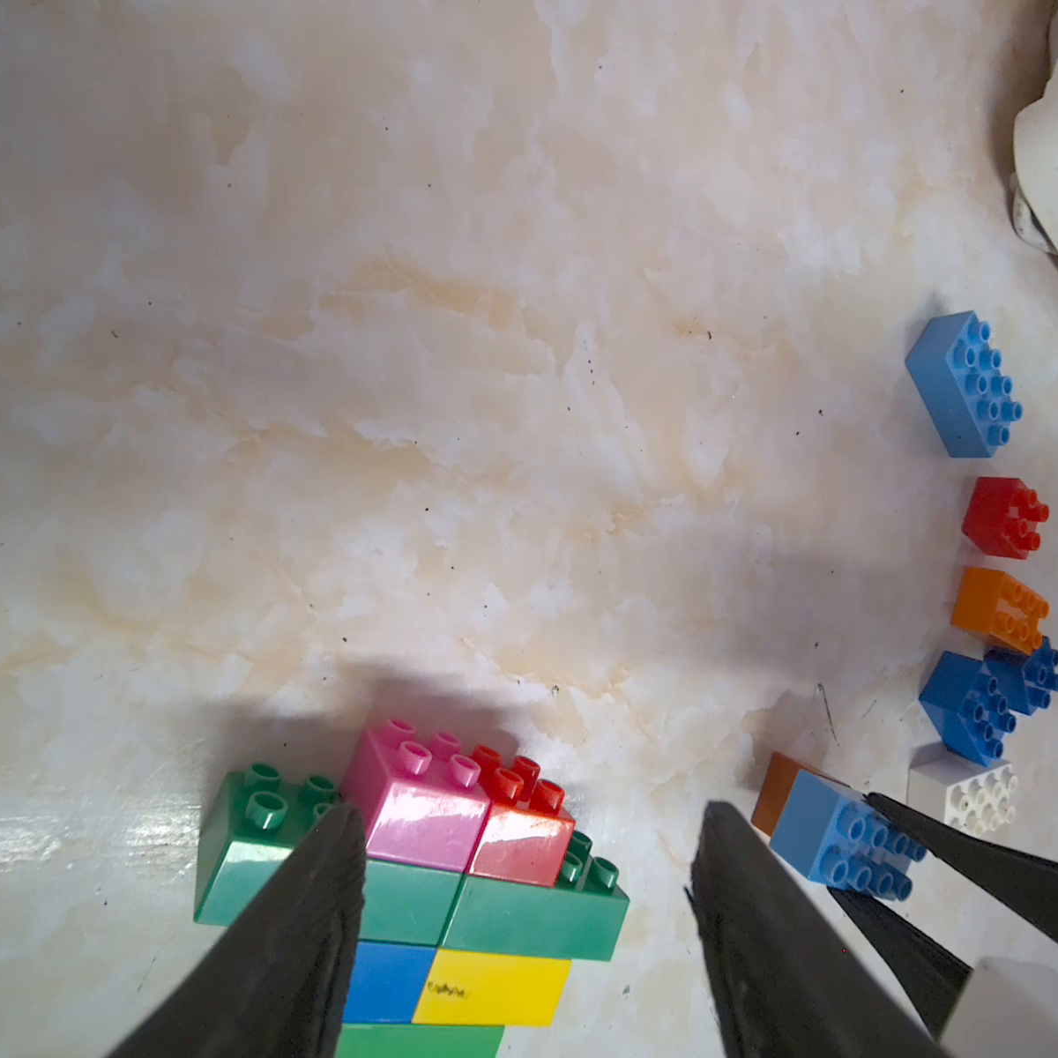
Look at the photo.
Q: If I put my fingers on the left side of the blue brick at (954, 365), from the camera's view, are they between the blue brick at (954, 365) and the long green brick at (508, 916)?
A: yes
Q: If I push the blue brick at (954, 365) from its right side, will it move away from the centre or toward the centre of the photo?
A: toward the centre
Q: Assuming they are the same real size, which would fill more of this camera's frame, the pink brick at (413, 787) or the blue brick at (954, 365)?
A: the pink brick
Q: Assuming they are the same real size, which would fill less of this camera's frame, the long green brick at (508, 916) or the orange brick at (1002, 611)?
A: the orange brick
Q: To focus on the pink brick at (413, 787) instead of the orange brick at (1002, 611), should a photographer set the lens farther or nearer?
A: nearer
Q: Knock the orange brick at (1002, 611) into the long green brick at (508, 916): which way does the long green brick at (508, 916) go on camera, right or left?
A: left
